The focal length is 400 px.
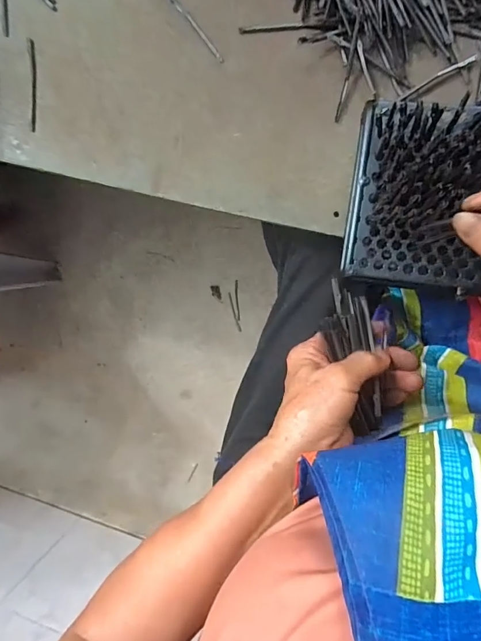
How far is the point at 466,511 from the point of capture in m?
0.20

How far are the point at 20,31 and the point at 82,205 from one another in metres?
0.57

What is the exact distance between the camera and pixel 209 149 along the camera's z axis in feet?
1.41

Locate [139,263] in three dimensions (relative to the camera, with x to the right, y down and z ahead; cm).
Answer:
(-25.8, -14.6, 102.1)

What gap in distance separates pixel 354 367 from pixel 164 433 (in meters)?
0.90

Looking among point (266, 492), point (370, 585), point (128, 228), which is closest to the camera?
point (370, 585)

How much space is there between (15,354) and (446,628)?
1199 millimetres

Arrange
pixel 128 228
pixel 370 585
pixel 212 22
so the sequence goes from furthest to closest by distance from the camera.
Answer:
1. pixel 128 228
2. pixel 212 22
3. pixel 370 585

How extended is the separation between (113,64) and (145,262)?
0.61m

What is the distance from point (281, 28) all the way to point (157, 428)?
0.96 metres

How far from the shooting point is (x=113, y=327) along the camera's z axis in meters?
1.07

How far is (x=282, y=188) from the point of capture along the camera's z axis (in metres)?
0.41

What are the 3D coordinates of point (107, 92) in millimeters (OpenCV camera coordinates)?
(-145, -248, 435)

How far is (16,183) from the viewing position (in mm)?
984

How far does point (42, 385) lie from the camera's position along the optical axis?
1.17 m

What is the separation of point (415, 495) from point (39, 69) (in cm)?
53.9

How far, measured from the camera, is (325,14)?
1.261 ft

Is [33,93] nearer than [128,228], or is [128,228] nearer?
[33,93]

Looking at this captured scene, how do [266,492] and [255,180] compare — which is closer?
[266,492]

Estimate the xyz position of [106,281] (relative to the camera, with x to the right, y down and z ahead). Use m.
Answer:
(-0.349, -0.103, 1.042)

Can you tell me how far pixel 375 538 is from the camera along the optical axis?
0.19m

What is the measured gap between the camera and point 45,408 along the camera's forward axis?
1.17 m

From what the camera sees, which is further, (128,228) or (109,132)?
(128,228)
